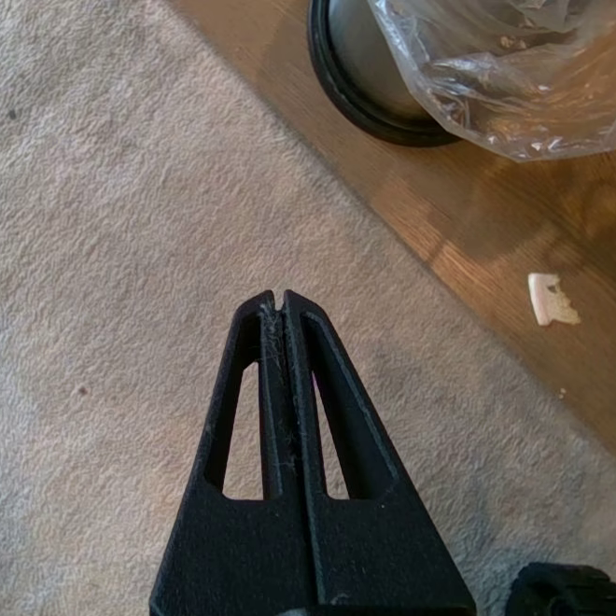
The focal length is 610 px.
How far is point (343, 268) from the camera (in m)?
0.612
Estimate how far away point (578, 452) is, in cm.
62.7
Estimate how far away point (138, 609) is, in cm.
63.1
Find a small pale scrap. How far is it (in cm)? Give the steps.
Location: (551, 304)
Edge pixels: (546, 273), (558, 321)
Size in the image = sqrt((558 - 546)**2 + (321 - 273)**2) = 49 px
Actual size ~ 5.1 cm
Distance from the camera = focal length * actual size / size in the image = 610 * 5.1 / 49 = 63.5 cm
